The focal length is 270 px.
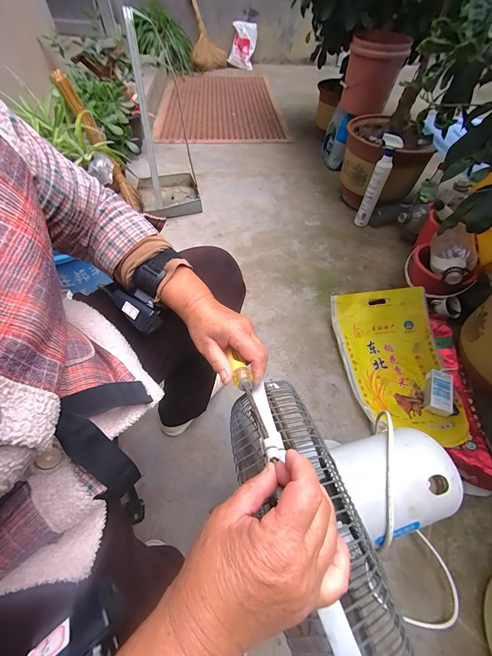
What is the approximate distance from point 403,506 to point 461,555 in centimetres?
48.0

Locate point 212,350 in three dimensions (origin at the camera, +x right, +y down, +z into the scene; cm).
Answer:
(-4.0, 2.7, 31.9)

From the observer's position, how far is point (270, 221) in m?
1.270

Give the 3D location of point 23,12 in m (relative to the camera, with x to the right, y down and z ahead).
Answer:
(-0.961, -1.361, 1.153)

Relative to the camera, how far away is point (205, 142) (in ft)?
5.674

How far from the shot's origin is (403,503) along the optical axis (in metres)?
0.298

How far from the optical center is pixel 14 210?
186 mm

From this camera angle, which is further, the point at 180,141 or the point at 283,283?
the point at 180,141

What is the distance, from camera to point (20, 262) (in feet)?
0.611

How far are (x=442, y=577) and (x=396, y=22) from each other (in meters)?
2.322

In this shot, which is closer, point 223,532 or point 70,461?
point 223,532

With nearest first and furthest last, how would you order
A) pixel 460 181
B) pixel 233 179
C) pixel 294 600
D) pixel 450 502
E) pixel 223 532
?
pixel 294 600, pixel 223 532, pixel 450 502, pixel 460 181, pixel 233 179

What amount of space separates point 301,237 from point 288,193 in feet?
1.187

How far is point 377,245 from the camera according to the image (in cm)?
119.0

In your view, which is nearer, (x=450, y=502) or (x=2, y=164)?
(x=2, y=164)

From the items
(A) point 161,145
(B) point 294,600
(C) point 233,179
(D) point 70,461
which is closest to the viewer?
(B) point 294,600

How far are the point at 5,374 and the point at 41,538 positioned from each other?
0.577 feet

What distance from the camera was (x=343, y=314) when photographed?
0.880m

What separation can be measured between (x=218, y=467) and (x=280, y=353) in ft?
1.208

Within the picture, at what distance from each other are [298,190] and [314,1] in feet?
2.851

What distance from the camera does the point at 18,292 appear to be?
7.20 inches

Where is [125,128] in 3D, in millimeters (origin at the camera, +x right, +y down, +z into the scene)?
(-508, -836, 1122)

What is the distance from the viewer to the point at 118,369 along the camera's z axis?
34.6 centimetres
